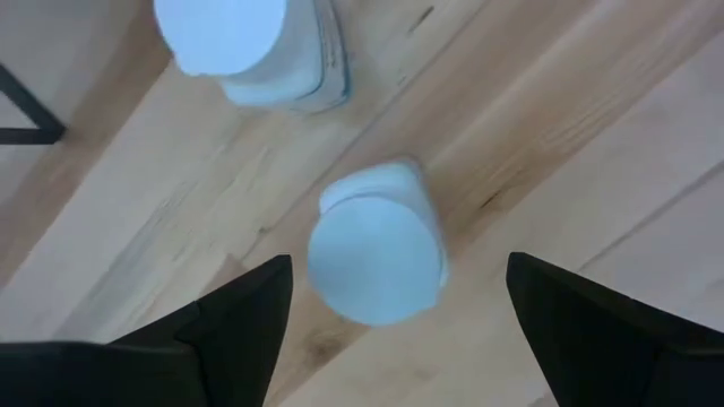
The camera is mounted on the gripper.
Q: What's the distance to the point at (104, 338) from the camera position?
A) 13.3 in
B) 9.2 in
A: B)
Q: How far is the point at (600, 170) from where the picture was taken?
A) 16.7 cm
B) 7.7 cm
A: A)
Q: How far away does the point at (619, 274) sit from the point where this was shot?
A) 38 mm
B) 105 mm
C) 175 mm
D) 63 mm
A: C)
